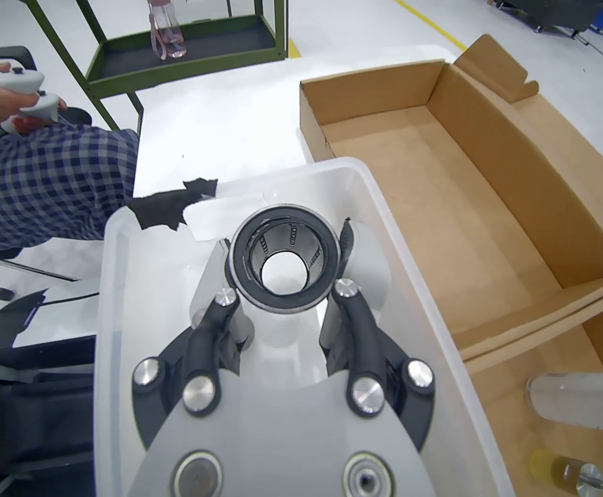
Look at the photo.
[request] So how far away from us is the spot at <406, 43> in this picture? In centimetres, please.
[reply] 170 cm
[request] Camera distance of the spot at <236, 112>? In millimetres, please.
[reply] 356 mm
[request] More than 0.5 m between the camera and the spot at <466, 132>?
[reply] no
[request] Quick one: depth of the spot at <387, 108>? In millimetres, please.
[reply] 335 mm
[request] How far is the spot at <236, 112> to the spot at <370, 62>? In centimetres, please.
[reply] 27 cm
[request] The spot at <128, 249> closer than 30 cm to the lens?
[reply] yes
